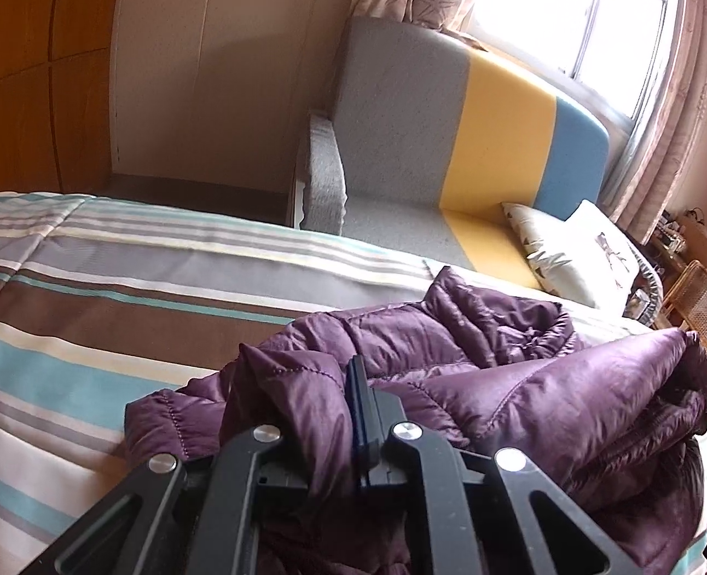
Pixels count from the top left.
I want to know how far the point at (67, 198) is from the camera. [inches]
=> Roughly 12.6 in from the viewpoint.
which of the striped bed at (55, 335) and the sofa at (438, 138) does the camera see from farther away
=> I think the sofa.
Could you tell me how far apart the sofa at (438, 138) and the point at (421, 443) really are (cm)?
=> Somewhere around 102.5 cm.
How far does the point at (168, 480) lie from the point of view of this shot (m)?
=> That's 0.058 m.
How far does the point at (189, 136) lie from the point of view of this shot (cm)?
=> 118.0 cm or so.
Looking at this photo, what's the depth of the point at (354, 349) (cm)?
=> Its depth is about 23.3 cm.
